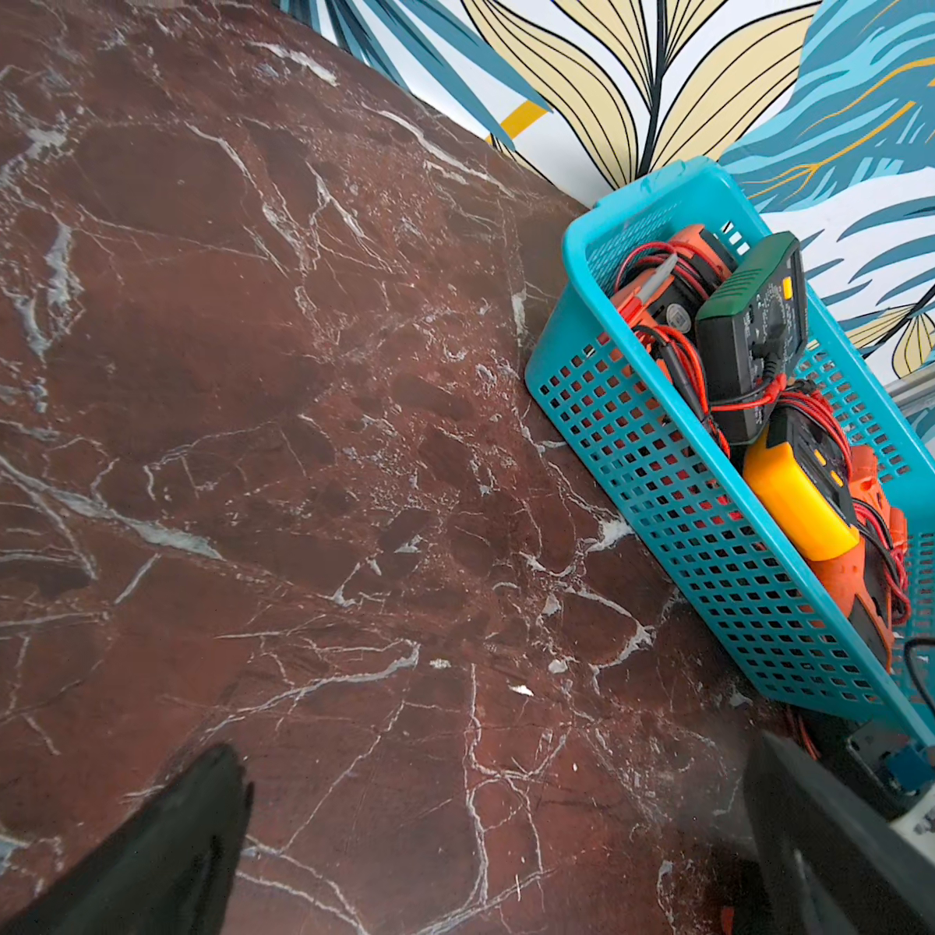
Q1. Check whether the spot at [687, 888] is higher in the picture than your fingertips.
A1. no

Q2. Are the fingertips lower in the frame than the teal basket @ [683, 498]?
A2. yes

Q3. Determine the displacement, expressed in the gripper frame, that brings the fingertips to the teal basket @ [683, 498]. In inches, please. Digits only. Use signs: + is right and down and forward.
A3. [4.3, 2.7, 8.1]

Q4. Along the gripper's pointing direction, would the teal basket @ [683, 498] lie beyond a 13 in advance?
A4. no

